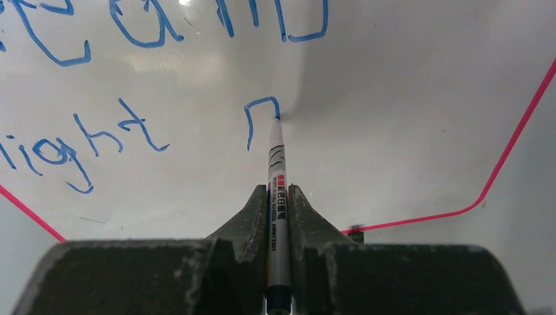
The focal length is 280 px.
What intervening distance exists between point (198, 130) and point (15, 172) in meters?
0.14

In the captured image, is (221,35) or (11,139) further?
(11,139)

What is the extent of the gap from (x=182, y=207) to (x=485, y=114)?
25.9cm

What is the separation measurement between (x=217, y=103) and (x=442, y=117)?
168 millimetres

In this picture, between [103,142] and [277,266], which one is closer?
[277,266]

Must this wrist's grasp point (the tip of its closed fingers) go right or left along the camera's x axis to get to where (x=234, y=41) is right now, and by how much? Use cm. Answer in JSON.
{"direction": "left", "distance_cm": 2.6}

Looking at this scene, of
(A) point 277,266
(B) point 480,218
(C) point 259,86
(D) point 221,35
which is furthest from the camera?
(B) point 480,218

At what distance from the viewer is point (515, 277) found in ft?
1.03

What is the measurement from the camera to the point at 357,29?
0.16 m

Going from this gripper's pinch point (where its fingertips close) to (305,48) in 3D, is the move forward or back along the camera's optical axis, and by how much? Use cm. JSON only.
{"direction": "forward", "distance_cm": 1.9}

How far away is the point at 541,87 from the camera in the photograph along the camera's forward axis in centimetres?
20.2

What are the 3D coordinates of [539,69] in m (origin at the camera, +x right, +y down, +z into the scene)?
(0.178, -0.062, 0.193)

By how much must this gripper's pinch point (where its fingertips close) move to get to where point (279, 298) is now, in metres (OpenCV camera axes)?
(0.000, 0.025, -0.065)

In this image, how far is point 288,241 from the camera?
10.4cm

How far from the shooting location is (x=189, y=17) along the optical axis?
15.1 centimetres

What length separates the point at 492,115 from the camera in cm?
21.6

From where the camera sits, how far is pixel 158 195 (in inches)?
9.36

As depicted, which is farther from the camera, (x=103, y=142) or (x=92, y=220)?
(x=92, y=220)

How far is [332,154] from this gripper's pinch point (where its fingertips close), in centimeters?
9.1

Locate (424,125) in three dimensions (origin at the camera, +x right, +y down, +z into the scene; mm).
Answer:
(112, -26, 217)

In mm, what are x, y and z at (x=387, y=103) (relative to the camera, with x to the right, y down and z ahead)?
(76, -39, 200)

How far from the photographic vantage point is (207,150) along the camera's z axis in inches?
8.34

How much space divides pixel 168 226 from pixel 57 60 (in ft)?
0.53

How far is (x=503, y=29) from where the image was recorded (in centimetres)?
17.1

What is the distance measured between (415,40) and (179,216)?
0.762 feet

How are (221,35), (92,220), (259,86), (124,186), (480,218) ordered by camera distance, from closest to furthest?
(221,35), (259,86), (124,186), (92,220), (480,218)

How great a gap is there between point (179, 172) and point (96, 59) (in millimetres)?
96
